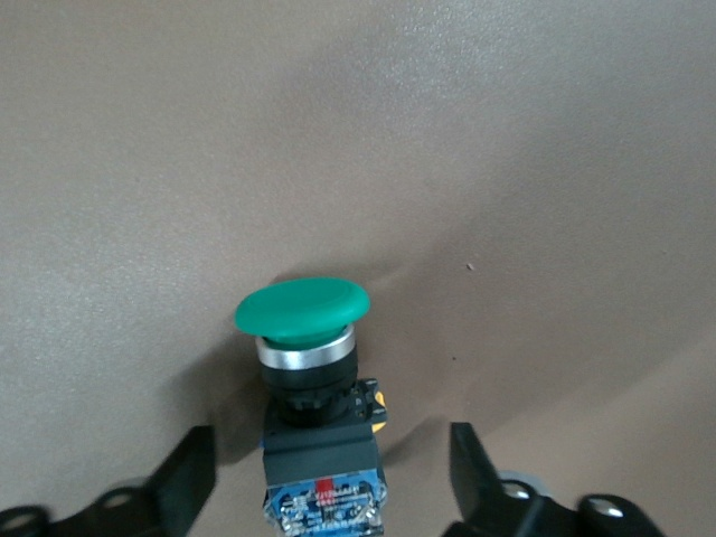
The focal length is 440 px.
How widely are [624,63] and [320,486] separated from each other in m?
0.167

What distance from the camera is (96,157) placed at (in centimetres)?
12.9

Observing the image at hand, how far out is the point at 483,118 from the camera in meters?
0.141

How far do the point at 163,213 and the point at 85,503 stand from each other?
4.11 inches

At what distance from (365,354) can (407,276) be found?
31 mm

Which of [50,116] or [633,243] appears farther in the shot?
[633,243]

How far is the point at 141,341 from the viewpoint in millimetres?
141

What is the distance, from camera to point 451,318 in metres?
0.152

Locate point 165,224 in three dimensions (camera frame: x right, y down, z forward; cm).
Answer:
(-6.2, -1.5, 13.5)

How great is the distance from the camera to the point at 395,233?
0.144 metres

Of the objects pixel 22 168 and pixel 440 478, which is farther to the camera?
pixel 440 478

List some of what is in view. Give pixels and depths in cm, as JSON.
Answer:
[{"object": "green button", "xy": [302, 311], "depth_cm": 12.0}]

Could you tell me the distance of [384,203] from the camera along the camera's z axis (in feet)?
0.466

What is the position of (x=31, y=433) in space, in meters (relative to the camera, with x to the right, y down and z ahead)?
(-0.109, 0.053, 0.141)

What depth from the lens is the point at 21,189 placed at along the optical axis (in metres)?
0.129

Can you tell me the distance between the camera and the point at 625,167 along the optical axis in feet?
0.488

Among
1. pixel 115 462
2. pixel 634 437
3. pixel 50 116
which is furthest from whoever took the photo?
pixel 634 437

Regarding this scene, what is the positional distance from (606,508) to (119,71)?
0.172m
